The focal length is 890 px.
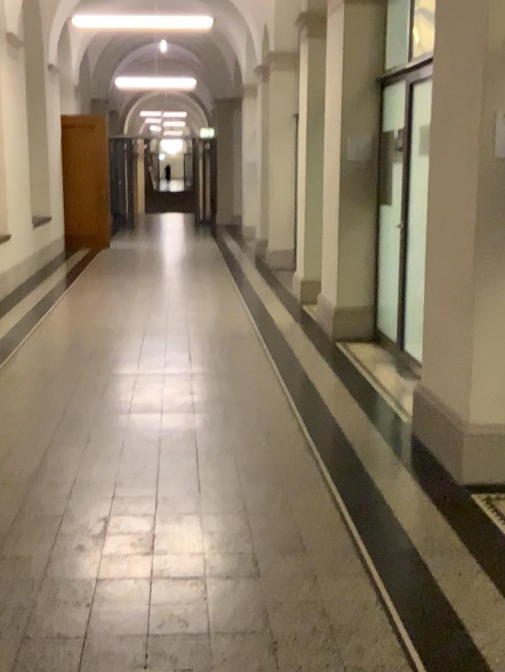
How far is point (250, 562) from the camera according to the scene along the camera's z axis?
3.42 m

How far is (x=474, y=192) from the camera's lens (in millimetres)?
4100

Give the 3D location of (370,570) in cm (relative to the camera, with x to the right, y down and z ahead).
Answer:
(44, 88, 337)

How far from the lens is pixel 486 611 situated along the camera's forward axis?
305cm

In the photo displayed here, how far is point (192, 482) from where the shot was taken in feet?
13.8

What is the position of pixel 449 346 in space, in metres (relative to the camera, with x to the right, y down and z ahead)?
(0.95, 0.05, 4.34)

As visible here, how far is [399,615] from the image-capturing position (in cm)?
303

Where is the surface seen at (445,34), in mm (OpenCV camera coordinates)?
(895, -1400, 4129)

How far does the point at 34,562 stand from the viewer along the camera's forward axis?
3361 millimetres

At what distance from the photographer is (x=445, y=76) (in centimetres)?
415

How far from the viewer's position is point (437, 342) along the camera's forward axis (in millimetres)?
4437

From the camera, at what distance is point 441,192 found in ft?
13.8
